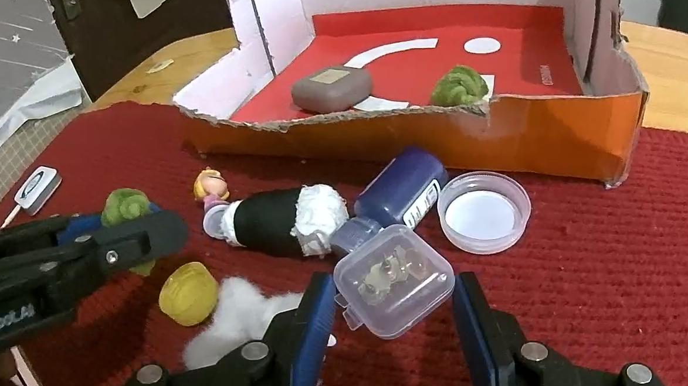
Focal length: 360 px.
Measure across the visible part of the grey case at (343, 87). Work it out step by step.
Actual size ≈ 5.7 cm
Edges: (291, 96), (372, 83)
Apparent size = √((372 − 291)² + (96 − 83)²) = 82 px
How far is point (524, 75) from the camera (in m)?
0.245
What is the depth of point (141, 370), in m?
0.061
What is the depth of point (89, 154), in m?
0.293
